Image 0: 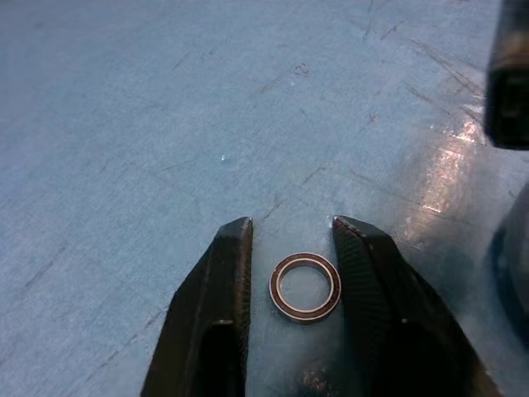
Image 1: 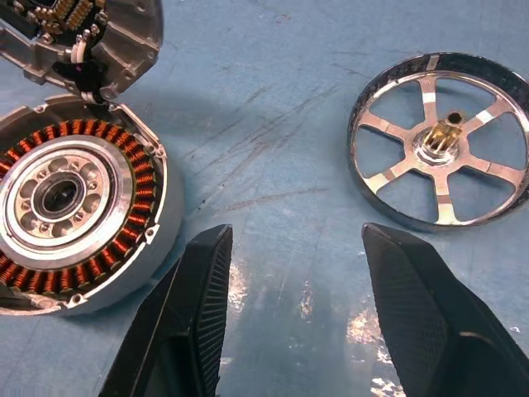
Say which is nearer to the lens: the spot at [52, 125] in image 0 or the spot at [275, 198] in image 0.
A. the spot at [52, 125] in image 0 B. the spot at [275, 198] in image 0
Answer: B
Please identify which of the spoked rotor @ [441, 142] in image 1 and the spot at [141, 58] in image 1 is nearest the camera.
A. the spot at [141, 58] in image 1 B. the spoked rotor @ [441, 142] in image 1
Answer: A
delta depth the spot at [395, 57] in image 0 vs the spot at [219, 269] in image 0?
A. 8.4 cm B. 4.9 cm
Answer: A
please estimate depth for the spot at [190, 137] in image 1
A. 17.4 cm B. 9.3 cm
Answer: A
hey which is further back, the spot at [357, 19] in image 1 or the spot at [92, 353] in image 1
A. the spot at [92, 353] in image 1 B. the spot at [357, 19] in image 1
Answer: B
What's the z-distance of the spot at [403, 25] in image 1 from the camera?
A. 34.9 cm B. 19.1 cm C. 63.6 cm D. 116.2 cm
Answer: B
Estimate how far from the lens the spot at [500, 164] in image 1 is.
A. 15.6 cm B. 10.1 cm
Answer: A
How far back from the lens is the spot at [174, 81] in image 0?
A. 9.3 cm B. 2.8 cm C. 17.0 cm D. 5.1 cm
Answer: C
